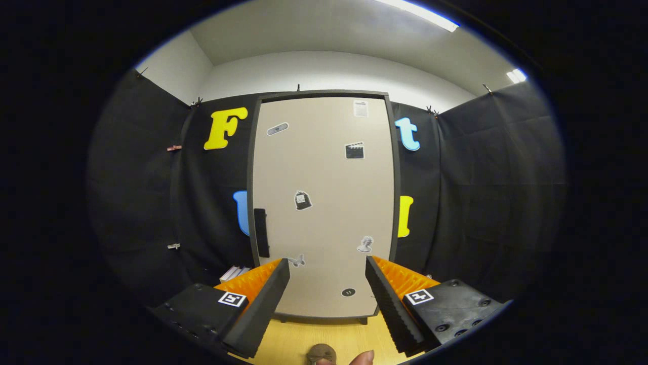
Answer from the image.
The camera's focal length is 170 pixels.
Query: Which is farther out, the shut shoe cabinet door at (324, 203) or point (196, 169)?
(a) the shut shoe cabinet door at (324, 203) (b) point (196, 169)
Result: (b) point (196, 169)
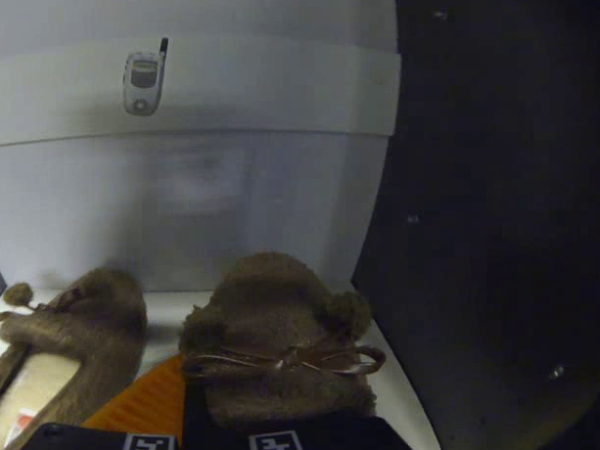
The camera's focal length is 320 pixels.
Query: Which is farther out, point (188, 14) or point (40, 231)?
(a) point (40, 231) (b) point (188, 14)
Result: (a) point (40, 231)
